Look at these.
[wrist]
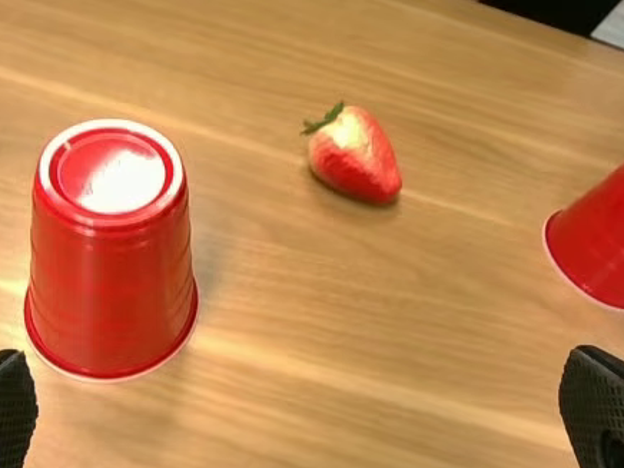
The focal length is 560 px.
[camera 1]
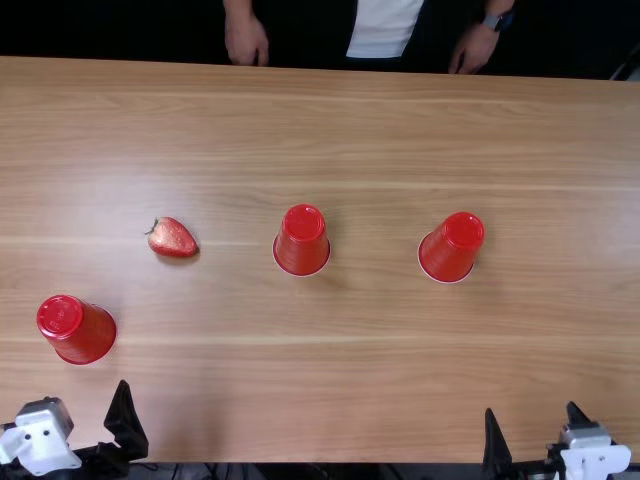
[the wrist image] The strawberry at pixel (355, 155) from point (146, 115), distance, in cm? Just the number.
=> 16.0
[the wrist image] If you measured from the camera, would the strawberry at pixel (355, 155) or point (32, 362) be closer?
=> point (32, 362)
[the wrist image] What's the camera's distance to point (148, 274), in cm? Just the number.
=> 24.8
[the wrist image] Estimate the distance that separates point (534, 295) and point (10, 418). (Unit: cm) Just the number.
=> 38.7
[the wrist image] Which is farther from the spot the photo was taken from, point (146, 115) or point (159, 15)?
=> point (159, 15)
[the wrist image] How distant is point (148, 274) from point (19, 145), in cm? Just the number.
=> 18.7
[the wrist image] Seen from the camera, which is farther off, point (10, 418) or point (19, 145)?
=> point (19, 145)
